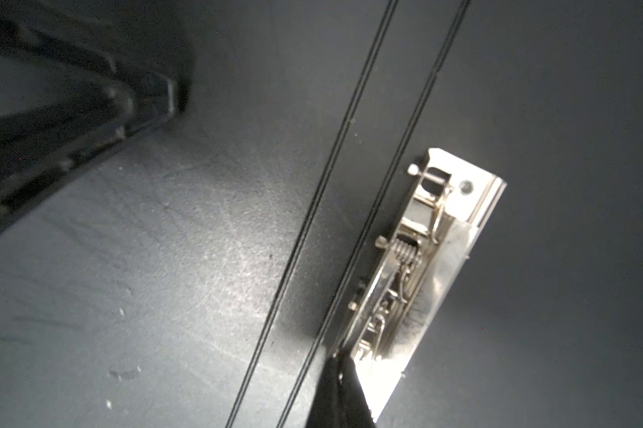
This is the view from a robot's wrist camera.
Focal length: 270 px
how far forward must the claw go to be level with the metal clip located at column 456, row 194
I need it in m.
0.02
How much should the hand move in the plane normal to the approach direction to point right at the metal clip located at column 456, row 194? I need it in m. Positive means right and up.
0.04, 0.05
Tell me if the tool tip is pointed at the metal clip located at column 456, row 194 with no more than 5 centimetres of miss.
no
